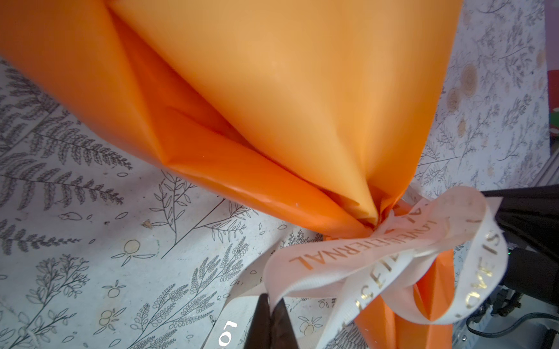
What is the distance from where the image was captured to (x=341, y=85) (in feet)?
0.296

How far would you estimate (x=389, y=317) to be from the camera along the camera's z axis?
153 millimetres

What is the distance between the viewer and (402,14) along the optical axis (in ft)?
0.276

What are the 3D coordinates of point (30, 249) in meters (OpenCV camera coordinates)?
(-0.131, 0.037, 0.106)

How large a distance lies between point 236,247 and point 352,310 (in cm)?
9.0

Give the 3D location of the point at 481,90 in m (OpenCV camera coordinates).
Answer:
(0.267, -0.104, 0.301)

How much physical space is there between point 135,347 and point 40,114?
139mm

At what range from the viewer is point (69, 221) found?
0.371 feet

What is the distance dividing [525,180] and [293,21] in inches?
21.49

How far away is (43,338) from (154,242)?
7.2 cm

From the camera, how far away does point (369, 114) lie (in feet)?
0.343

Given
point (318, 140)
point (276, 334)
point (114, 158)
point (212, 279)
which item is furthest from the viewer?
point (212, 279)

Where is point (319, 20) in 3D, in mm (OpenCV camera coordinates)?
(13, -50, 76)

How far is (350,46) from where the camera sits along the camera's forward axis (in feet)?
0.282

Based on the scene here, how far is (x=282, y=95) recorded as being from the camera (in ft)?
0.253

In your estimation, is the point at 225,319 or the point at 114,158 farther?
the point at 225,319

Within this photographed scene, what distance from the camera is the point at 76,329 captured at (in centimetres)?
11.8

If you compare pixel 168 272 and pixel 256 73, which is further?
pixel 168 272

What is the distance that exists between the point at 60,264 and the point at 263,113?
137 mm

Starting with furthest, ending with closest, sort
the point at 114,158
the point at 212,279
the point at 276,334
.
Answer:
the point at 212,279
the point at 114,158
the point at 276,334

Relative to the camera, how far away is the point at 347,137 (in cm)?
10.0

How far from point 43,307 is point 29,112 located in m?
0.097

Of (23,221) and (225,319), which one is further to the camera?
(225,319)
